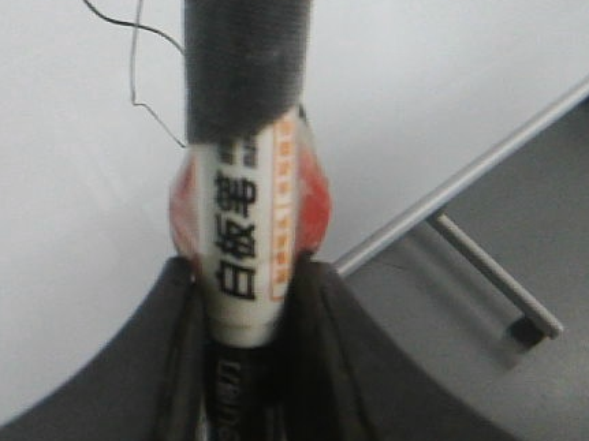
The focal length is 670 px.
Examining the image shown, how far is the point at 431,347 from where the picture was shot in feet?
4.134

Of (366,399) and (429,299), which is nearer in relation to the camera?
(366,399)

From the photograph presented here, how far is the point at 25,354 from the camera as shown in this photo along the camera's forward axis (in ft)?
1.257

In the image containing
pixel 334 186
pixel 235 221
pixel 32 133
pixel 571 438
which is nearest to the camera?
pixel 235 221

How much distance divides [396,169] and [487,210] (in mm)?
951

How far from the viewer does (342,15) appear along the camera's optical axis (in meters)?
0.440

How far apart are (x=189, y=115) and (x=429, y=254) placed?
1293 millimetres

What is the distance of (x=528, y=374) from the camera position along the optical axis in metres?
1.254

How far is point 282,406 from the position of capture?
11.9 centimetres

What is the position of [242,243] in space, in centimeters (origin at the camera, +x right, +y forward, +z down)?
(-0.8, 10.3, 0.4)

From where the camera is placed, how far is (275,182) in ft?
0.325

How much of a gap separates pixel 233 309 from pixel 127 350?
0.023 meters

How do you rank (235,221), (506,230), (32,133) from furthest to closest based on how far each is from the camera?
1. (506,230)
2. (32,133)
3. (235,221)

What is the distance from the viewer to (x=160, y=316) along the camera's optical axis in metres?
0.097

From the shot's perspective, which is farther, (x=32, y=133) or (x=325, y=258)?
(x=325, y=258)

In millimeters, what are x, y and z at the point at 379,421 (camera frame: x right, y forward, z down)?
(9, 74, 21)

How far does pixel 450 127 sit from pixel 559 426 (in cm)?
84.9

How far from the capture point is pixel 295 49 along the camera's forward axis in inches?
3.56

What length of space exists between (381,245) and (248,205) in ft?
1.456

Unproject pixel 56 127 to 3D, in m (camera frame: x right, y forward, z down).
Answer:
(-0.126, 0.347, -0.049)

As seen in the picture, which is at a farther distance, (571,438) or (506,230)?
(506,230)

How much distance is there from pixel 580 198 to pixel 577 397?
0.438 metres

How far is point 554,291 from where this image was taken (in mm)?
1346
